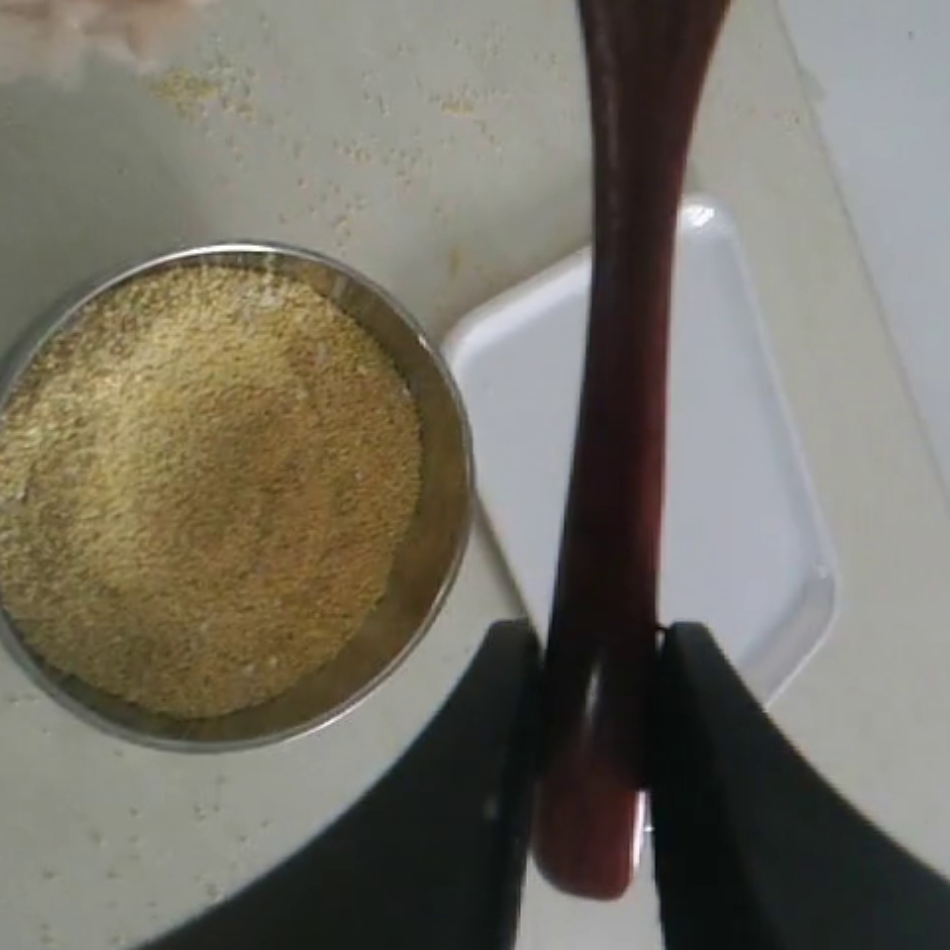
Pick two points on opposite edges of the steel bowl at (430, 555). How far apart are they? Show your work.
Physical span ≈ 13.4 cm
Opposite edges: (223, 244), (223, 749)
Apparent span = 749 − 244 = 505 px
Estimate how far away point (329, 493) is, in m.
0.313
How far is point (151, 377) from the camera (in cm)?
26.3
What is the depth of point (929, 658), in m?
0.655
